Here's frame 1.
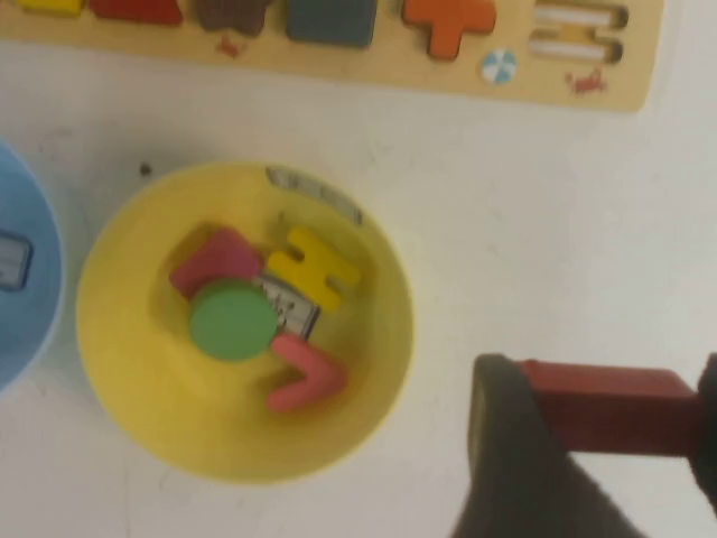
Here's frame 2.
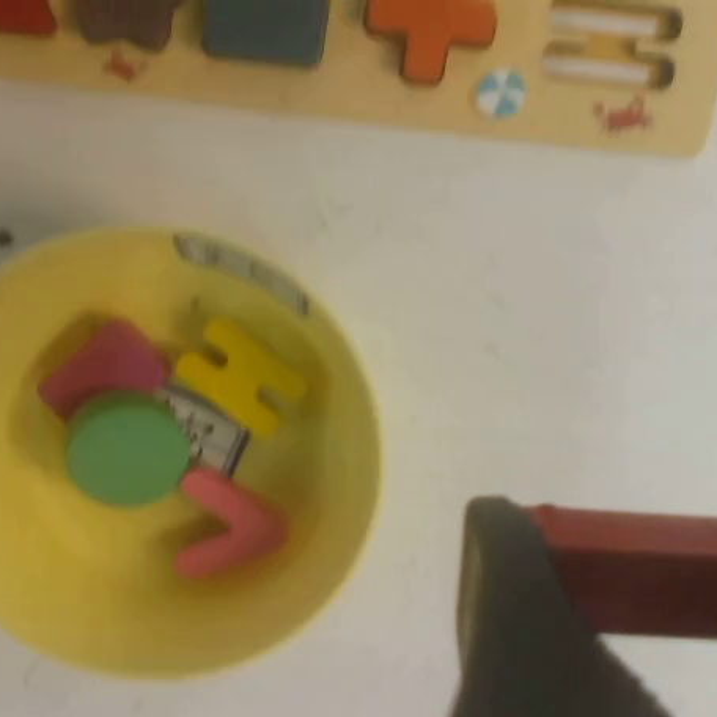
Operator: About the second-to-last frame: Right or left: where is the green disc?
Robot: left
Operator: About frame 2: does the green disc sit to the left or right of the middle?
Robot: left
